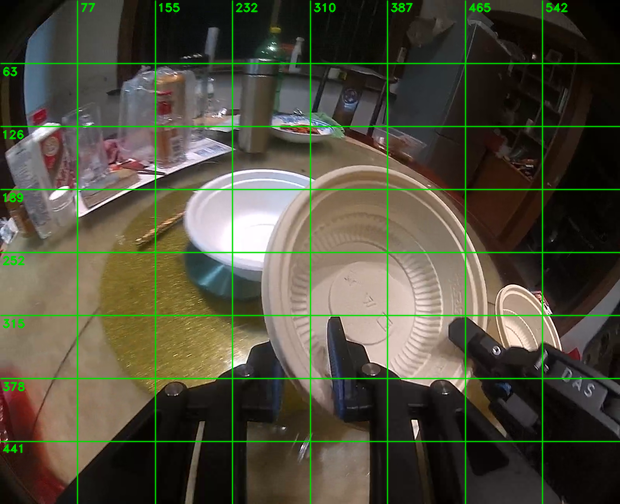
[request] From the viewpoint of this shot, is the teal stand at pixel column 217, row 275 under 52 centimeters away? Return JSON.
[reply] {"estimate": true}
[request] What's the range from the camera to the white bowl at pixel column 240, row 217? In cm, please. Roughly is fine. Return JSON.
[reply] {"estimate_cm": 25}
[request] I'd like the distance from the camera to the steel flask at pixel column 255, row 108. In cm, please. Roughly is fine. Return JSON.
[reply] {"estimate_cm": 35}
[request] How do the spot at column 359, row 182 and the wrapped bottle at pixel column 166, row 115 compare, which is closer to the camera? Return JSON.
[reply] {"estimate": "spot at column 359, row 182"}
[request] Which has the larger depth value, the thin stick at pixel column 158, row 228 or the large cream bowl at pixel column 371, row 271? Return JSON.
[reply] {"estimate": "thin stick"}
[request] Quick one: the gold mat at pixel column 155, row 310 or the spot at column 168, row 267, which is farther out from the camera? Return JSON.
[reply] {"estimate": "spot at column 168, row 267"}
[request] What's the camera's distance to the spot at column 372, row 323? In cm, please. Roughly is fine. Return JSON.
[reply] {"estimate_cm": 14}
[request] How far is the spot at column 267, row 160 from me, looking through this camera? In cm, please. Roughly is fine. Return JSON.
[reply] {"estimate_cm": 44}
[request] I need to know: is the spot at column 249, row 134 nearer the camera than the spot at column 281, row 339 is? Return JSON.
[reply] {"estimate": false}
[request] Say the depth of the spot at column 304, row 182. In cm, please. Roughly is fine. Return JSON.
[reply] {"estimate_cm": 25}
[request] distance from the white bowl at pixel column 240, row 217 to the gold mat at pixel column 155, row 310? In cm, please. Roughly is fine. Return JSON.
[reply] {"estimate_cm": 13}
